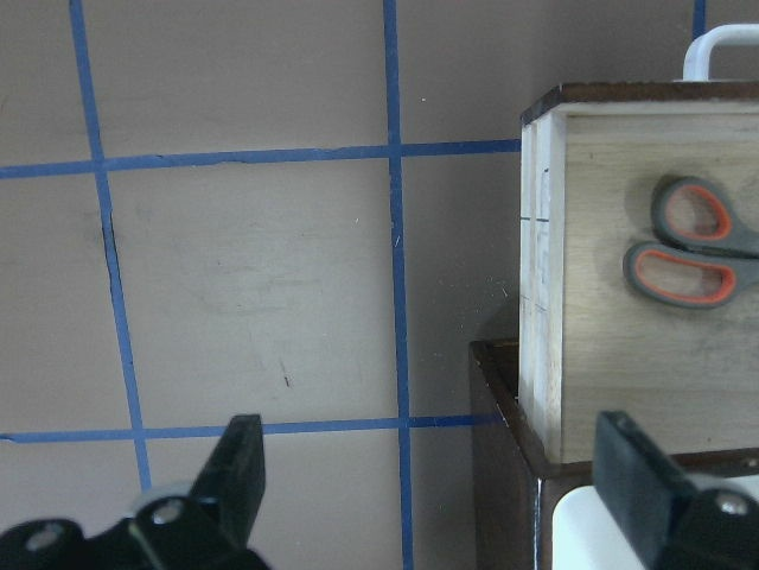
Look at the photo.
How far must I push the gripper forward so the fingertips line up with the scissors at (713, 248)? 18.7 centimetres.
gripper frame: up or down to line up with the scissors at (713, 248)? Up.
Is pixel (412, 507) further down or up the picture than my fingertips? Down.
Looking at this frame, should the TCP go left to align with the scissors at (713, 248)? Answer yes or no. No.
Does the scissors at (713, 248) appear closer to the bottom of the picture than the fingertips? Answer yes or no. No.
